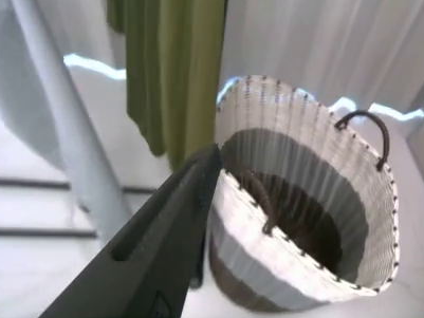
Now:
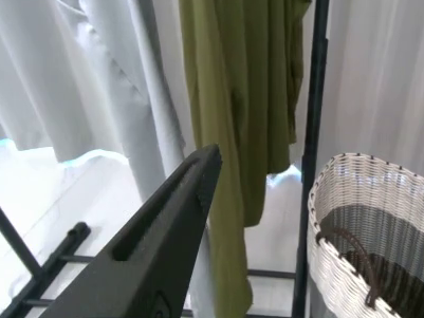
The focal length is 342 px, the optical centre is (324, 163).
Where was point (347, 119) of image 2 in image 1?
[256, 32]
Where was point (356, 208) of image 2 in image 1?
[260, 132]
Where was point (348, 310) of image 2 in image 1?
[246, 235]
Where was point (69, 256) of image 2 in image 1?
out of view
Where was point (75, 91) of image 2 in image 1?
out of view
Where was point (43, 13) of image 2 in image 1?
out of view
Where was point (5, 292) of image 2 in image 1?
out of view
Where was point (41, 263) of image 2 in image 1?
out of view
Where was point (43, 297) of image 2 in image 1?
out of view
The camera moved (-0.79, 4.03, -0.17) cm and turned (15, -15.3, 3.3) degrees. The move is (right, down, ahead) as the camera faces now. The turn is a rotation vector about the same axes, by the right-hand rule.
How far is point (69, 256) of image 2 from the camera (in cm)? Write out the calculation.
Match in image 1: out of view, so can't triangulate
Depth by eye ~ 100.3 cm
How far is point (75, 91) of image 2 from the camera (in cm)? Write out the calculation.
Match in image 1: out of view, so can't triangulate
Depth by eye ~ 128.8 cm
